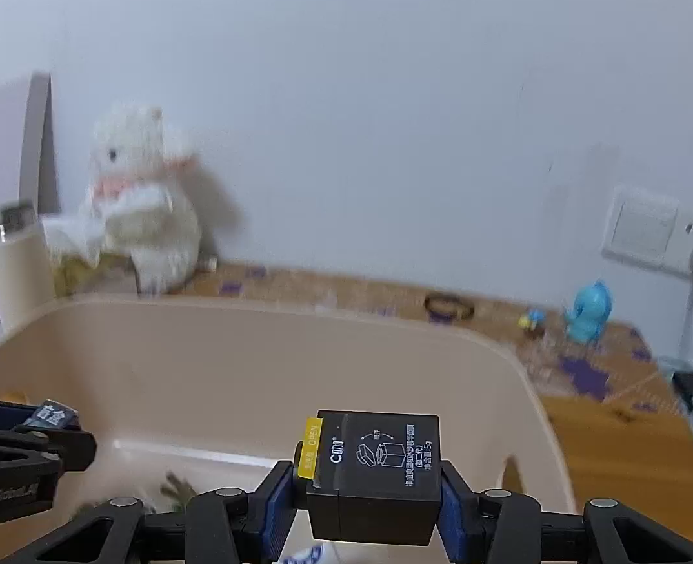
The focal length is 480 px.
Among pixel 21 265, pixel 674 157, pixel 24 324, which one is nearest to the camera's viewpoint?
pixel 24 324

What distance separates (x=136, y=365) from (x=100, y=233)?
234 mm

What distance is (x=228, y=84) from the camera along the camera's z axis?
0.55 metres

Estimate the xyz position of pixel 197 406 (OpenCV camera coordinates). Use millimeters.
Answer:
(-100, 80, 301)

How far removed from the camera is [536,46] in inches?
18.36

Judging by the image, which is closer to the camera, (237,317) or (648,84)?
(237,317)

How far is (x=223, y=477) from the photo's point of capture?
295 mm

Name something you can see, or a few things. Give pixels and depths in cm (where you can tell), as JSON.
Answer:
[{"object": "tub", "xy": [239, 347], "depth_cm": 28.4}, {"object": "dark ring", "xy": [449, 302]}, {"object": "blue figurine", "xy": [588, 309], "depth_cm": 49.2}]

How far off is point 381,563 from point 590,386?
29.6cm

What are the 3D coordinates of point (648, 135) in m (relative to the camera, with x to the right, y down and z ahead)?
(0.351, -0.189, 0.473)

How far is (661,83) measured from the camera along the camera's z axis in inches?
17.42

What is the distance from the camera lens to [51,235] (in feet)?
1.44

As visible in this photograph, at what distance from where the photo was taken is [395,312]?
0.54 meters

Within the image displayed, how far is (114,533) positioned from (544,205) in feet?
1.84

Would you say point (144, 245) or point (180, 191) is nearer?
point (144, 245)

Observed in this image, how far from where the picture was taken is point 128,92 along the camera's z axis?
574mm

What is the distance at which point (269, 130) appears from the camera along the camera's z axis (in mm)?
568

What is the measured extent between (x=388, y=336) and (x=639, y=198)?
426mm
